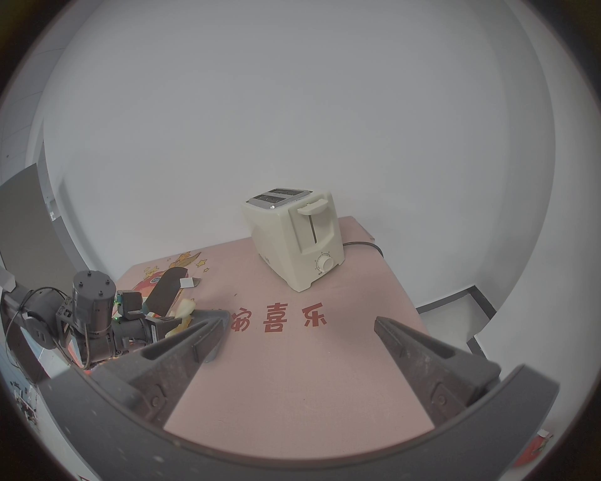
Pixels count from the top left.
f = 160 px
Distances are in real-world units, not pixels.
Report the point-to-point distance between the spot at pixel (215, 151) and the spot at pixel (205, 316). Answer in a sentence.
From the spot at pixel (215, 151) to the spot at pixel (205, 316) it is 46.7 cm.
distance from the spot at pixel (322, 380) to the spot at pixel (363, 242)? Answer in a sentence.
The vector from the spot at pixel (322, 380) to the spot at pixel (363, 242) has a length of 31.2 cm.
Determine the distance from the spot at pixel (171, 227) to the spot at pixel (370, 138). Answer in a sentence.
The estimated distance from the spot at pixel (370, 138) to the spot at pixel (171, 227) is 79.8 cm.
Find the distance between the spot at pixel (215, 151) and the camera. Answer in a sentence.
The spot at pixel (215, 151) lies at roughly 43.7 cm from the camera.
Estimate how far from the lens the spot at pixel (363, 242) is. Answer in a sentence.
The spot at pixel (363, 242) has a depth from the camera of 39.2 cm.
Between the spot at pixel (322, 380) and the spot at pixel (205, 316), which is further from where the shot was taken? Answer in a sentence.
Comparing the spot at pixel (205, 316) with the spot at pixel (322, 380), the object at greater depth is the spot at pixel (205, 316).
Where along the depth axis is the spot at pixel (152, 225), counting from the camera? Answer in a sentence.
The photo places the spot at pixel (152, 225) at a depth of 56.1 cm.
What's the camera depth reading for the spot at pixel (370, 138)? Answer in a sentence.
From the viewpoint of this photo, the spot at pixel (370, 138) is 41.2 cm away.
